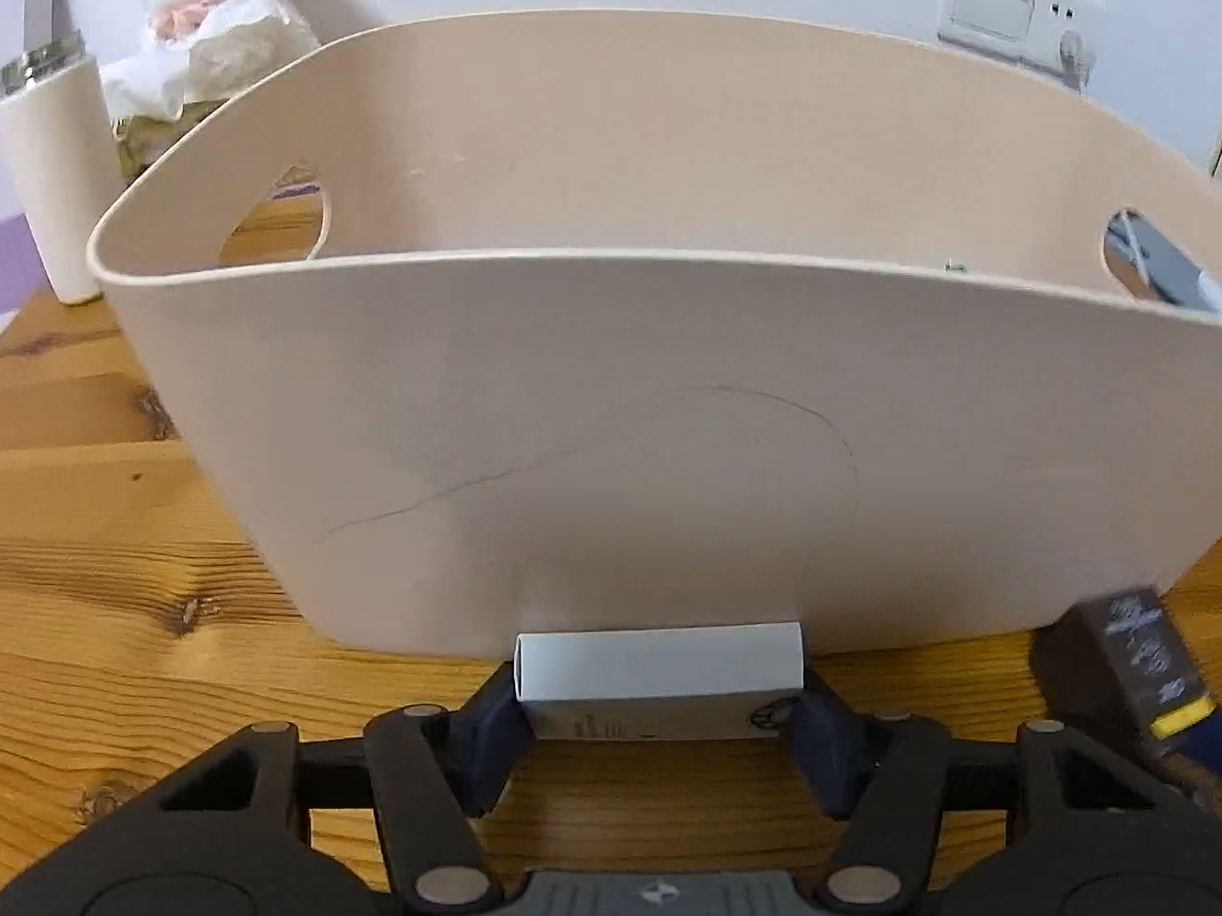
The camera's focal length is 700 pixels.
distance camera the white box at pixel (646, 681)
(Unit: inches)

about 5.2 in

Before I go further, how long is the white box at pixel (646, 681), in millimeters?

about 56 mm

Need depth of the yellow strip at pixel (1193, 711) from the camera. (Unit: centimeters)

about 13.5 cm

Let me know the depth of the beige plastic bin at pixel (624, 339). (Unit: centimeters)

about 8.4 cm

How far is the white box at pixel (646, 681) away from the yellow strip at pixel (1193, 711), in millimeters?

about 140 mm

